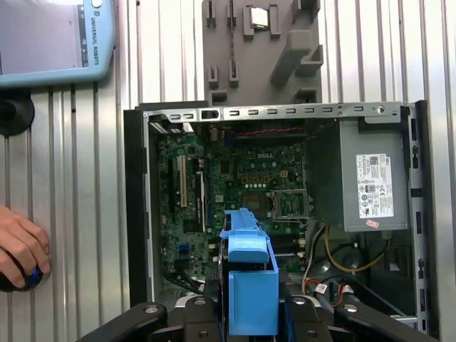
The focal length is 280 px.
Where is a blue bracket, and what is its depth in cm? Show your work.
Location: (252, 288)
Edge pixels: (228, 274), (278, 270)
Apparent size = sqrt((278 - 228)**2 + (274 - 270)**2) = 50 px
Physical size ~ 2.2 cm
Depth = focal length * physical size / apparent size = 280 * 2.2 / 50 = 12.3 cm
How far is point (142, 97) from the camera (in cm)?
50.4
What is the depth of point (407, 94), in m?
0.51
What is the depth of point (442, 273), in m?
0.50
